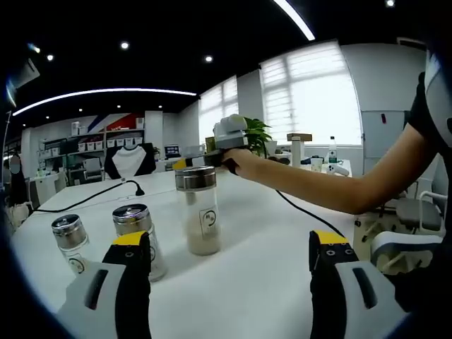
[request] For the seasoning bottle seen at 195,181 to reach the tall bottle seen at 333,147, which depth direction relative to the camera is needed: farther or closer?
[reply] farther
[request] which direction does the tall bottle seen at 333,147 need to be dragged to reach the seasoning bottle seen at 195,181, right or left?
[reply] left
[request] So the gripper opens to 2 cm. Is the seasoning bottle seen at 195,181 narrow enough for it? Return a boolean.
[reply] false
